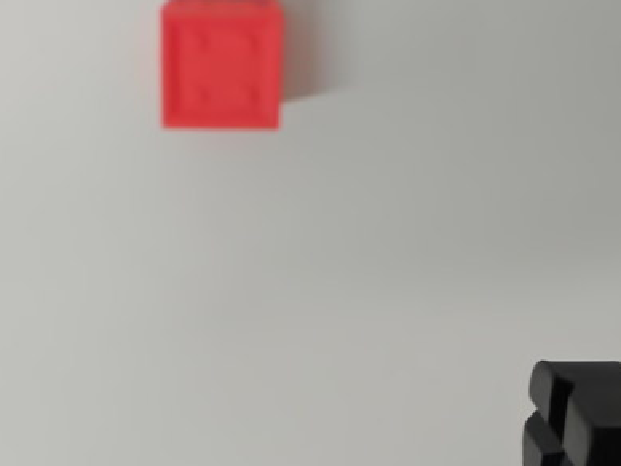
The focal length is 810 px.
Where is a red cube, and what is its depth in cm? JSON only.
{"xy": [219, 42], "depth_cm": 35.6}
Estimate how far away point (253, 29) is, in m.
0.35
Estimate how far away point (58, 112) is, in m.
0.41
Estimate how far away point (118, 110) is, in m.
0.41
